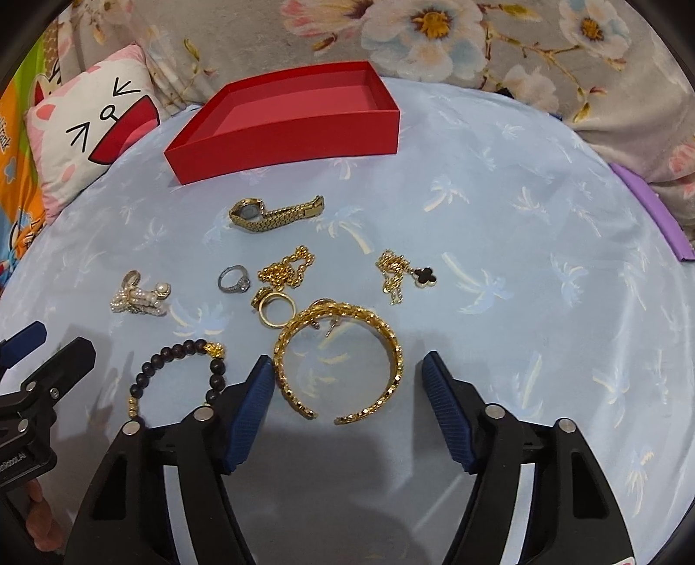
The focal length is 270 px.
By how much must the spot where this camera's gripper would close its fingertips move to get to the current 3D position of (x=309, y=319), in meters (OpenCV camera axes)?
(-0.021, -0.023, 0.006)

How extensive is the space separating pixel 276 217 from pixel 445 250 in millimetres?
115

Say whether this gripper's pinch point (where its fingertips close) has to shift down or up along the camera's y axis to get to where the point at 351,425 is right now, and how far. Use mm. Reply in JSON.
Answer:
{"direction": "down", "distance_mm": 22}

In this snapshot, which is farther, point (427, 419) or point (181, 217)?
point (181, 217)

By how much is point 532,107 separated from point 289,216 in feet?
1.736

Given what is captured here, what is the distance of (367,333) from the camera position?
13.4 centimetres

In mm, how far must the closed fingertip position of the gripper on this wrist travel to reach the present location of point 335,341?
15

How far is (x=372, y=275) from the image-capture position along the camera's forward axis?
15.6 centimetres

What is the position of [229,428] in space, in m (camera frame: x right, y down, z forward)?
(-0.036, 0.041, 0.067)

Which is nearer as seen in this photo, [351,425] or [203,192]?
[351,425]

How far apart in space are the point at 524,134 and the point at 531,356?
0.333m

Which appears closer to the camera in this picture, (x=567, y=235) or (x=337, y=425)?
(x=337, y=425)

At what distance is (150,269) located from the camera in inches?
6.60

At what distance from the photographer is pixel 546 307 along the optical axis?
0.447 feet

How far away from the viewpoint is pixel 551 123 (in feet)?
0.925

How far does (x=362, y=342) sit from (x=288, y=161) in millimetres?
200

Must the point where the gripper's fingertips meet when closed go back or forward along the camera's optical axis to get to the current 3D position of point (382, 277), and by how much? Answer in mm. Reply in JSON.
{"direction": "forward", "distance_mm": 25}

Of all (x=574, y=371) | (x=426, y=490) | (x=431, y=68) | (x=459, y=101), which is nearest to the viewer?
(x=426, y=490)

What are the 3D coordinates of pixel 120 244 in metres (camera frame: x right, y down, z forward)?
(-0.225, -0.047, 0.191)

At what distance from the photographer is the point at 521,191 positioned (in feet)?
0.691

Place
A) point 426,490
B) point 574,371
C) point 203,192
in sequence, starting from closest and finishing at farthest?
point 426,490, point 574,371, point 203,192

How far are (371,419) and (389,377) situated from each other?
0.022m

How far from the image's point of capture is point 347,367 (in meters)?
0.124

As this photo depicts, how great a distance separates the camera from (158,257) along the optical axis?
0.175 metres

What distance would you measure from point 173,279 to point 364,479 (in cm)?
17.1

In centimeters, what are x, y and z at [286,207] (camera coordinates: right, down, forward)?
(-4.9, -6.6, 19.9)

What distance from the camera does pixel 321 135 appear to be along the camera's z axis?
0.716 feet
